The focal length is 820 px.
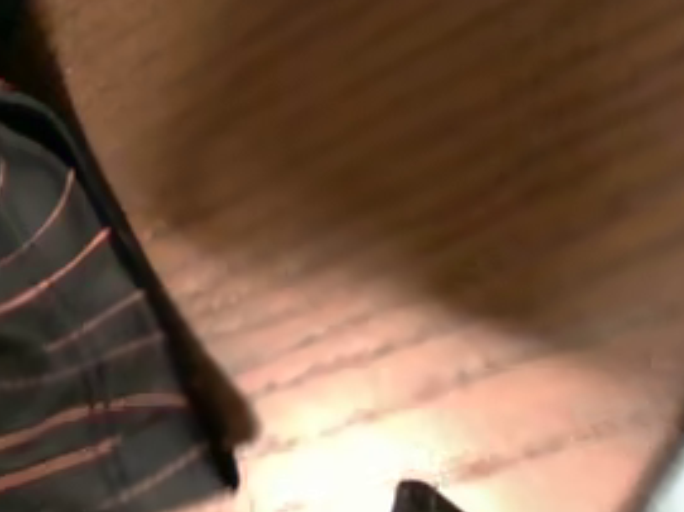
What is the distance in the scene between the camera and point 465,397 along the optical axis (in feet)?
0.44

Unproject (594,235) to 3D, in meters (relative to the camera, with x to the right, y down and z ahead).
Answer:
(0.035, -0.003, 0.129)

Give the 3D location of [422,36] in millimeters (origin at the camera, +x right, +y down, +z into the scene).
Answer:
(11, -33, 127)

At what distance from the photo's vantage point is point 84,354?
0.15 m

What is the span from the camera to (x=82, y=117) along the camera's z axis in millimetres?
138

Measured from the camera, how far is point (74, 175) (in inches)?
5.45

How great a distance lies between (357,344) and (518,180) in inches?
1.39

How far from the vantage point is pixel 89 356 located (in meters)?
0.15

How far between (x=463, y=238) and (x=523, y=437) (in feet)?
0.10

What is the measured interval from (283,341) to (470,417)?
3.1 centimetres

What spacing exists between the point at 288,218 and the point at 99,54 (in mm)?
43

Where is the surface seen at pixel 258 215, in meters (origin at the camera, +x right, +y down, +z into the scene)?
(-0.014, -0.007, 0.136)

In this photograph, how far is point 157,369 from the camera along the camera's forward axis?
144 millimetres

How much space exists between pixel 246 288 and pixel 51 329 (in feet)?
0.13

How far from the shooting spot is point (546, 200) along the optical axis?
0.13 metres

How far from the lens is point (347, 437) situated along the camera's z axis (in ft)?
0.46

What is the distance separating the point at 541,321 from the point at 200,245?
0.05 meters

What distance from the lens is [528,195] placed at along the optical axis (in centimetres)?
12.9
